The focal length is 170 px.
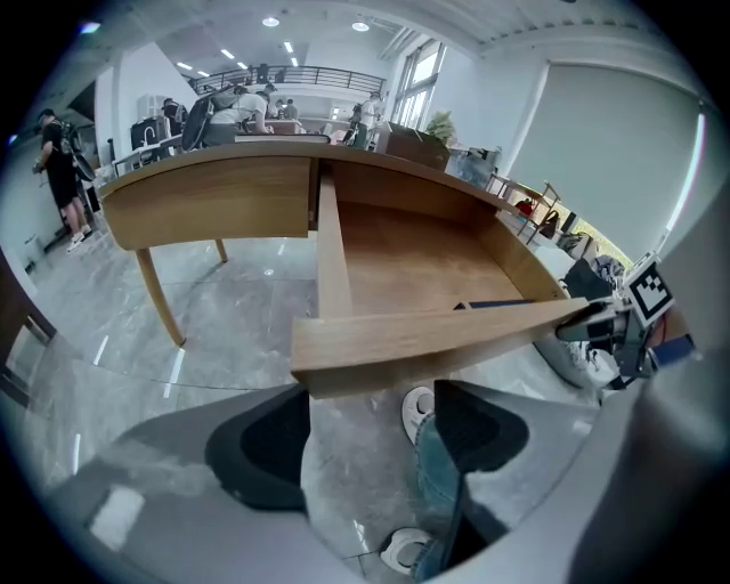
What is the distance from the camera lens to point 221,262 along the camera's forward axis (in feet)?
1.975

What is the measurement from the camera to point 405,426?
0.345 metres

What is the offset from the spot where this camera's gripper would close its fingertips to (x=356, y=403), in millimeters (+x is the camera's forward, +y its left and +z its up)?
(260, 42, -197)

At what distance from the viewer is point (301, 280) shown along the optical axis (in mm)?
628

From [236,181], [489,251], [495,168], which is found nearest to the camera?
[236,181]

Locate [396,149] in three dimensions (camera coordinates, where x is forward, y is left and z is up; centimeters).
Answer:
(37.8, -7.0, 40.0)

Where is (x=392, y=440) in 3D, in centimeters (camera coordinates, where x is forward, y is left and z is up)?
(32.2, -5.1, -32.5)

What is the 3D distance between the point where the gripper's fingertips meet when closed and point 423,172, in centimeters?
22.8

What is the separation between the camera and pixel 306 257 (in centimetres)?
73.3

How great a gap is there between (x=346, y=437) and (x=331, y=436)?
0.032m

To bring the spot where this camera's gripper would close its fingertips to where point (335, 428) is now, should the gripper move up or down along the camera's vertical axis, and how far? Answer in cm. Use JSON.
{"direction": "down", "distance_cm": 23.5}

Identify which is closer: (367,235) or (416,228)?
(367,235)

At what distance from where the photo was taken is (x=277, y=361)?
40.2 cm

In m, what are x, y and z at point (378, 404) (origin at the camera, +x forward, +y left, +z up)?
(0.379, -0.018, -0.260)

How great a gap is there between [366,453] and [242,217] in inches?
19.34

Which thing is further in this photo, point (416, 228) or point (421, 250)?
point (416, 228)

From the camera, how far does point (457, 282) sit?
222 millimetres

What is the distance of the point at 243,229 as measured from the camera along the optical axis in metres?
0.210

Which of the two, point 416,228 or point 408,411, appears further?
point 408,411

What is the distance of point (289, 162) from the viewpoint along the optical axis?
0.166 metres

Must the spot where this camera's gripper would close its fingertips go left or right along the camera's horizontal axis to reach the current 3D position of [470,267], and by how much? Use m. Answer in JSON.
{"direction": "right", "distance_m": 0.154}

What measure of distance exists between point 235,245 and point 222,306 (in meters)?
0.405

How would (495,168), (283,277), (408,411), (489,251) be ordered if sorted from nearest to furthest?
(489,251) → (408,411) → (283,277) → (495,168)

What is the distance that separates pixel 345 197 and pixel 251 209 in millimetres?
153

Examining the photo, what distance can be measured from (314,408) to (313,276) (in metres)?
0.467

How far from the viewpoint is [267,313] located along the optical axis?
0.493m

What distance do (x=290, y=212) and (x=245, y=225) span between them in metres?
0.070
